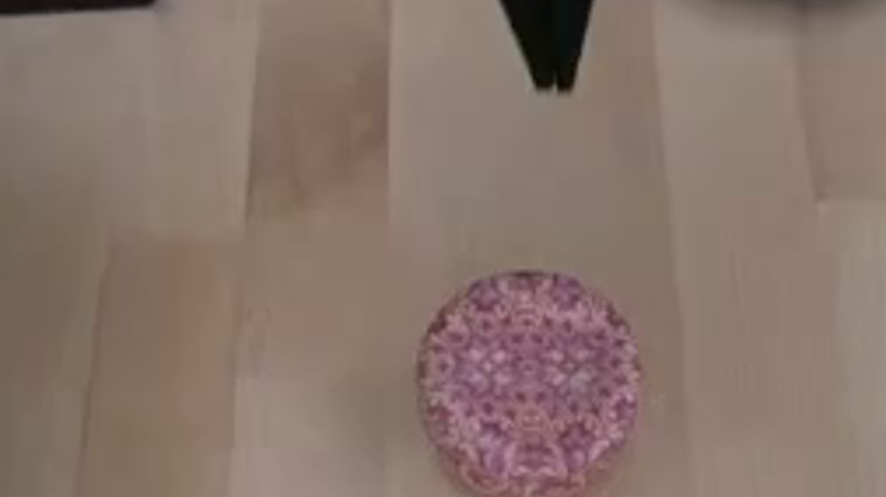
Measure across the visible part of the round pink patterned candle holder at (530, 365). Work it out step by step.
Physical size ≈ 6.0 cm
Edge pixels: (421, 388), (639, 388)
Size in pixels = 639 − 421 = 218 px
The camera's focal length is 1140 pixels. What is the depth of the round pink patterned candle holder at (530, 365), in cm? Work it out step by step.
Distance = focal length × physical size / size in pixels = 1140 × 6.0 / 218 = 31.4 cm
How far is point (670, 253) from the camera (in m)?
0.366
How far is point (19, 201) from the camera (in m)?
0.392
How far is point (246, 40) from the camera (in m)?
0.410
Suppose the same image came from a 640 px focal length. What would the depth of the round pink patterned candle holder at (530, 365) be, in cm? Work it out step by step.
Distance = focal length × physical size / size in pixels = 640 × 6.0 / 218 = 17.6 cm
